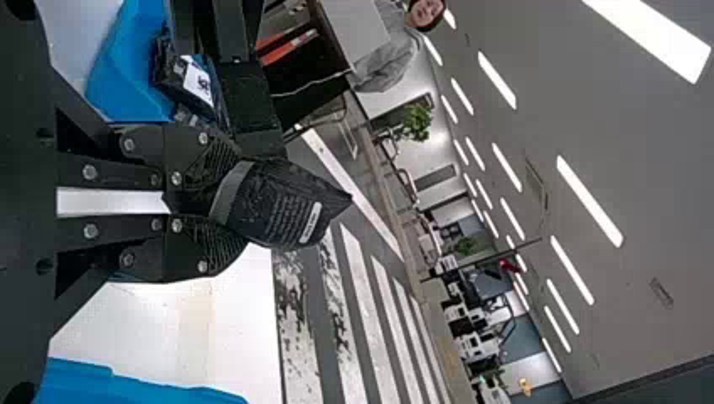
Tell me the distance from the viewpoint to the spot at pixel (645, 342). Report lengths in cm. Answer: 443.4 centimeters
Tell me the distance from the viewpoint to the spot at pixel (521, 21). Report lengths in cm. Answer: 431.0 centimeters
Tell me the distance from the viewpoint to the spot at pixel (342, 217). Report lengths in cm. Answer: 428.6 centimeters
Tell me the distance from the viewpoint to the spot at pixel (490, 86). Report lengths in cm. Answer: 630.5 centimeters
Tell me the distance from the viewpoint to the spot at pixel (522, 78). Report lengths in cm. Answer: 488.8 centimeters
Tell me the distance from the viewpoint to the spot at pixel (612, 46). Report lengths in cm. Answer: 294.1 centimeters
